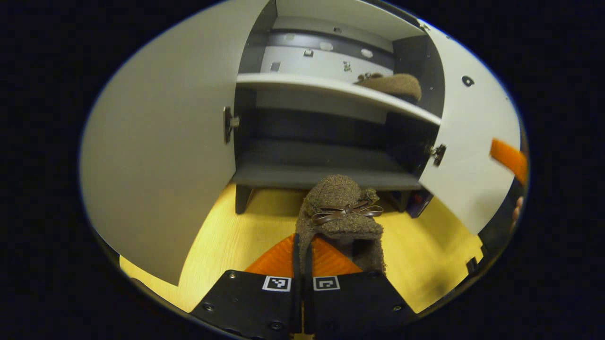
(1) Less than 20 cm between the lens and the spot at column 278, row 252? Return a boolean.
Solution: True
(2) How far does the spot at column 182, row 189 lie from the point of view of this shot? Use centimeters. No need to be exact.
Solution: I'd say 11 cm.
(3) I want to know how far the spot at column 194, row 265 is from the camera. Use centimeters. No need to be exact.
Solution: 18 cm, roughly.
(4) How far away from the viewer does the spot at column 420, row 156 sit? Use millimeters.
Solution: Roughly 313 mm from the viewpoint.
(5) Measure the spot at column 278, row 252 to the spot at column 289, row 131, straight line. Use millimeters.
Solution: 456 mm or so.
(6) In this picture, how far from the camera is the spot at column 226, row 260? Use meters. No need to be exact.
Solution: I'd estimate 0.21 m.
